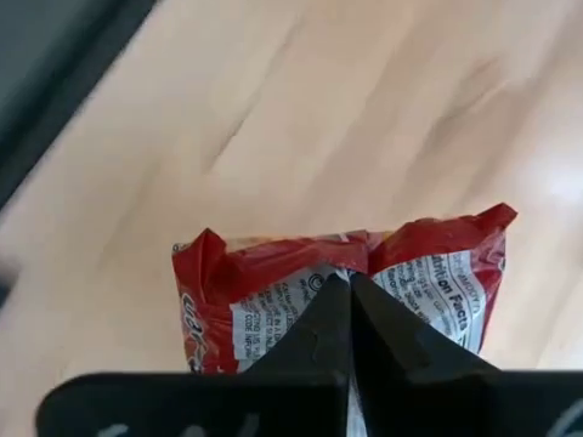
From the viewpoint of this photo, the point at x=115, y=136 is 0.17 metres away.
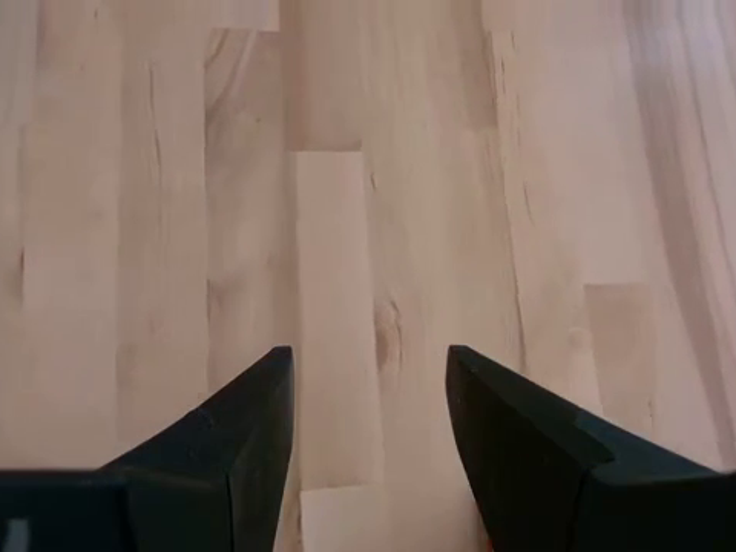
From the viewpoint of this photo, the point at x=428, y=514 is 0.27 metres away.
